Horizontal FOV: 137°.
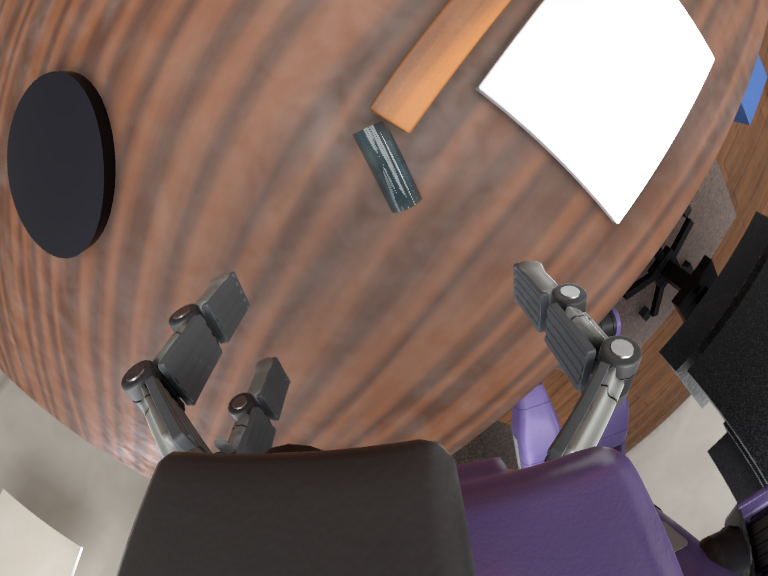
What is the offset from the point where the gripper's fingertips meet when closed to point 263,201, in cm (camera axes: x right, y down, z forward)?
(-8.5, -7.1, 5.5)

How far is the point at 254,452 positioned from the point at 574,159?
0.261 meters

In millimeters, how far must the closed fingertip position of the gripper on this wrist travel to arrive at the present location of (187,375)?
93

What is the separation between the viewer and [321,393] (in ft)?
0.995

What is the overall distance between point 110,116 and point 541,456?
86.4 cm

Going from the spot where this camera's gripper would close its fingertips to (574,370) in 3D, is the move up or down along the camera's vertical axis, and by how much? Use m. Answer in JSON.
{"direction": "down", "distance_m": 0.019}

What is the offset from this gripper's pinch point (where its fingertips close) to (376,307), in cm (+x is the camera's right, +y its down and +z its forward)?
(-0.6, 0.6, 10.1)

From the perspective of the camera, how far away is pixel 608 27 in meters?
0.135

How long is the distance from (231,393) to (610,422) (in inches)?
29.83

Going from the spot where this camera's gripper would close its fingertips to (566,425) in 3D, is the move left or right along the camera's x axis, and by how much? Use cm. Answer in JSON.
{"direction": "right", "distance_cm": 4.7}

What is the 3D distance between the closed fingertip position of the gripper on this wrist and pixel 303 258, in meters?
0.103

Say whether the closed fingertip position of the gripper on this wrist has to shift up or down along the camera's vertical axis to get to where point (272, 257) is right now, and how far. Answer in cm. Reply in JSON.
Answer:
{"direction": "up", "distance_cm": 3.3}

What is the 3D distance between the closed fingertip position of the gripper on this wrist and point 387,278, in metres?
0.090

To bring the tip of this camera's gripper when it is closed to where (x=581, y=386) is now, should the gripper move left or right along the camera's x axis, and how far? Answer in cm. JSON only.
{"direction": "right", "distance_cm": 6.8}

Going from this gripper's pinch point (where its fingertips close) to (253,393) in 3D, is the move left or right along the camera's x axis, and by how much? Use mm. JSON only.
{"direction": "left", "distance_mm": 64}

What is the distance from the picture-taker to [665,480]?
1512 mm

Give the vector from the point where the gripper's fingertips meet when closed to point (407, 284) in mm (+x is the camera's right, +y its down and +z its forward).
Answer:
(18, -13, 91)

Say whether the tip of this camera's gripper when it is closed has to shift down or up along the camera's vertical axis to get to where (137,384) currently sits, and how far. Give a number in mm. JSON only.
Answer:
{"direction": "down", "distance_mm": 20}

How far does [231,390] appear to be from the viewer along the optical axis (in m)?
0.302

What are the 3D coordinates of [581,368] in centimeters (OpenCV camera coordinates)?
(6.5, 2.7, 9.0)
